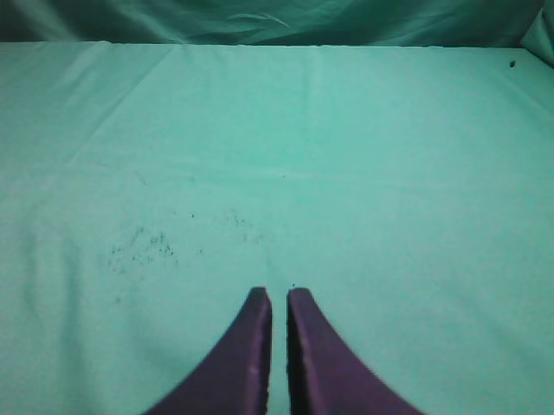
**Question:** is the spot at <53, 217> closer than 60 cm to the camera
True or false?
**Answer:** true

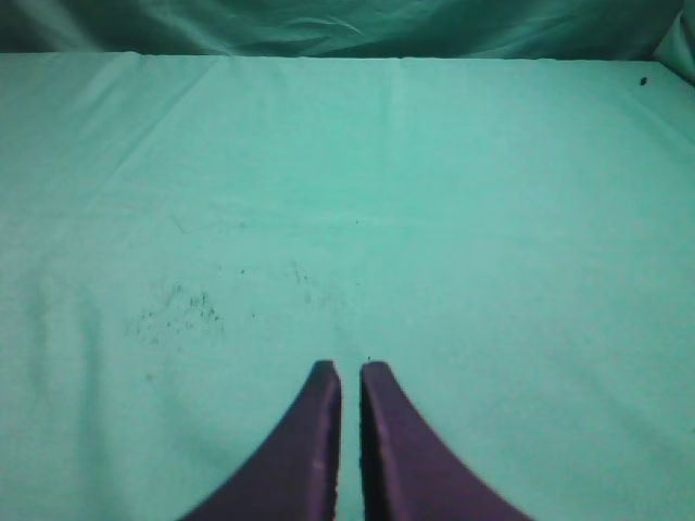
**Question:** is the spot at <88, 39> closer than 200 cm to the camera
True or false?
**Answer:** true

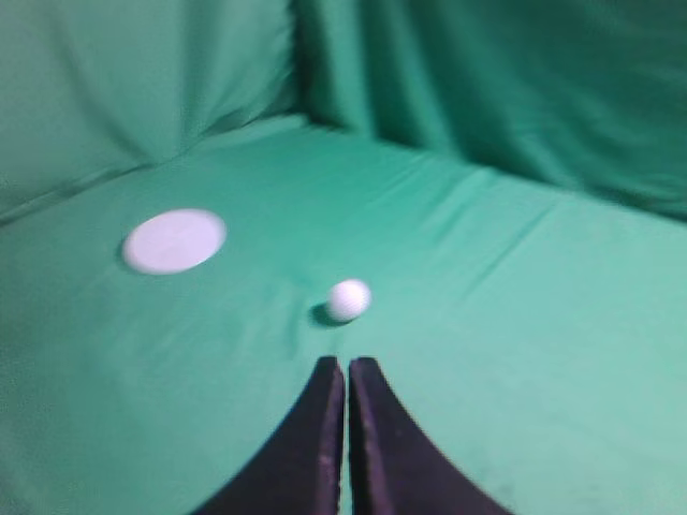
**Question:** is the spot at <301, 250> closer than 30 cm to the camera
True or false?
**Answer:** false

